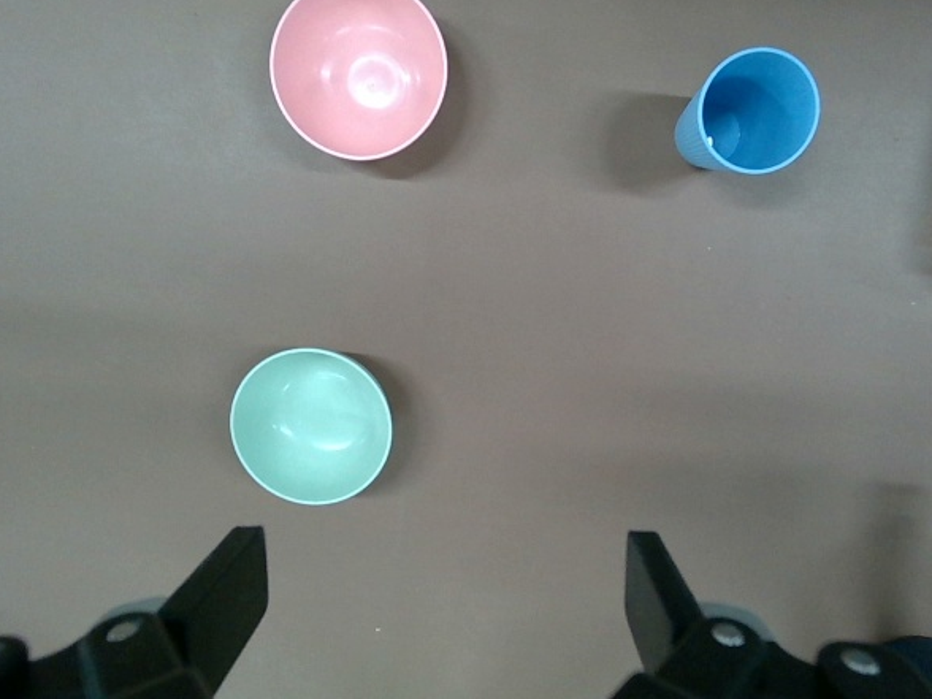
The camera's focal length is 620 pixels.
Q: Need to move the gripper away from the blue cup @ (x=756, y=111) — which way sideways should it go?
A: left
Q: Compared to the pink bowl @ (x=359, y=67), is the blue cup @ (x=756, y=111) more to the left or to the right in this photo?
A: right
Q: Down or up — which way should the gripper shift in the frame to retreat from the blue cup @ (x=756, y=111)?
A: down
